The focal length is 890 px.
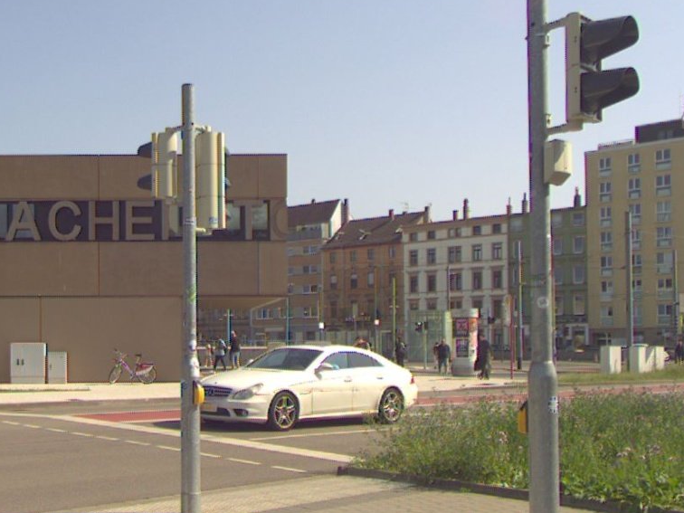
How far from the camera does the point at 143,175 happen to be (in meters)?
7.36

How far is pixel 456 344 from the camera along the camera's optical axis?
3995cm

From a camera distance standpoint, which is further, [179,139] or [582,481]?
[582,481]

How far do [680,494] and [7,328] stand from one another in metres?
24.6

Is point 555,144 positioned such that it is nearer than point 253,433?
Yes

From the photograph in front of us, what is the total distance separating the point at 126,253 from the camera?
29.6 m

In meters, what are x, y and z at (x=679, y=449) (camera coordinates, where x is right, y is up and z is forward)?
(3.18, -1.82, 9.51)

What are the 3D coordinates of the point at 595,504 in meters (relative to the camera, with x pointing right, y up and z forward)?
(2.15, -2.09, 8.33)

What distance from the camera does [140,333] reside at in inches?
1158

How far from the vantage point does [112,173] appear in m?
29.7

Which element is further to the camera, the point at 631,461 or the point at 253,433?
the point at 253,433

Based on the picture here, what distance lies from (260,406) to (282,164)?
696 inches

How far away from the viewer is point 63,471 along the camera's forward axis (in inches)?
354

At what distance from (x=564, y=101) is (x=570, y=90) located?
126 millimetres

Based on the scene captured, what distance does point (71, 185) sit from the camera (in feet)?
96.3

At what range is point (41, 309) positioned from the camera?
28725mm

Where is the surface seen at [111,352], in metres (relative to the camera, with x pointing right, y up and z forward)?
(-7.65, -3.06, 28.97)

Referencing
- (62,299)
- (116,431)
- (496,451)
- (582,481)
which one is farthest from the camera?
(62,299)

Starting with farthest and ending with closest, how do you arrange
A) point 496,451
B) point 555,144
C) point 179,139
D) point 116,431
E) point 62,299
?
point 62,299 → point 116,431 → point 496,451 → point 179,139 → point 555,144

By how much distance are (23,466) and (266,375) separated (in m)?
5.89

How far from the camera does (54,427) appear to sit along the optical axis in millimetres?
12935

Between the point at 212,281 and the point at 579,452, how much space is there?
21.5 m

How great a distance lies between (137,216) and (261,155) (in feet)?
15.3
